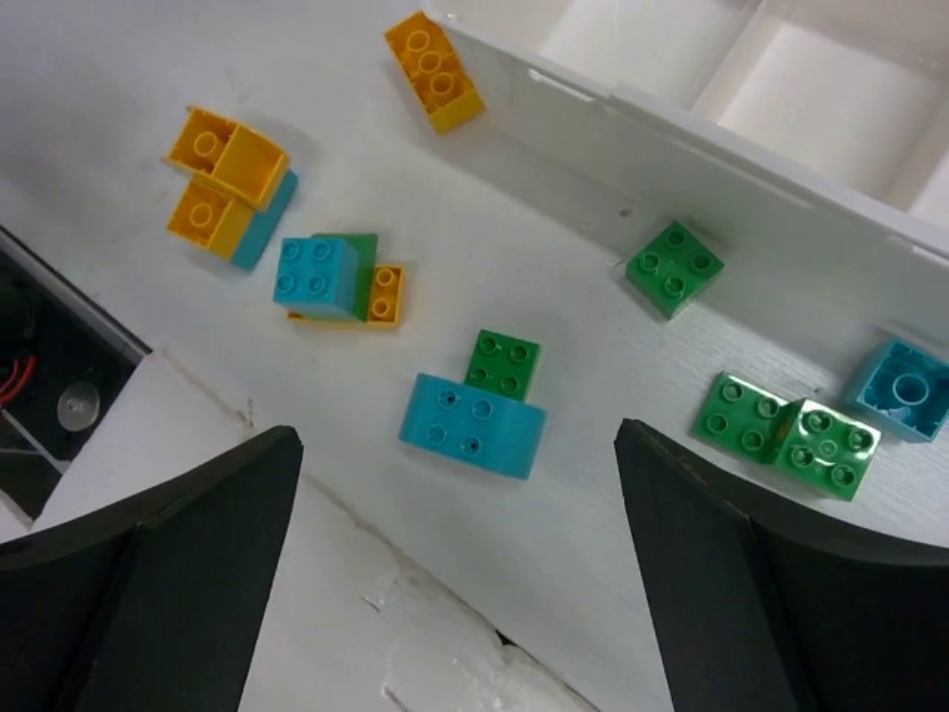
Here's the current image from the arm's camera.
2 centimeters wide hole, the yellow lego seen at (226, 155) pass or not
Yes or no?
No.

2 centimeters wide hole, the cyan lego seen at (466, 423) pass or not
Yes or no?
No.

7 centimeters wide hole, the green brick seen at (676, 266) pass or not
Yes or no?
Yes.

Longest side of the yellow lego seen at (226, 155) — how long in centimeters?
Looks like 5.4 centimeters.

